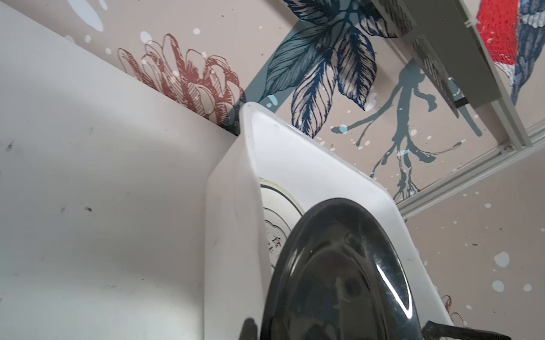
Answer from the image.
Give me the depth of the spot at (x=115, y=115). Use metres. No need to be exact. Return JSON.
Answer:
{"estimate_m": 0.39}
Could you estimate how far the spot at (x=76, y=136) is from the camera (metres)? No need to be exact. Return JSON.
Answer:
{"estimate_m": 0.33}
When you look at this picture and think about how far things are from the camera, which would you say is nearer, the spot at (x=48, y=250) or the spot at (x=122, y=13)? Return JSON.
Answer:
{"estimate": "spot at (x=48, y=250)"}
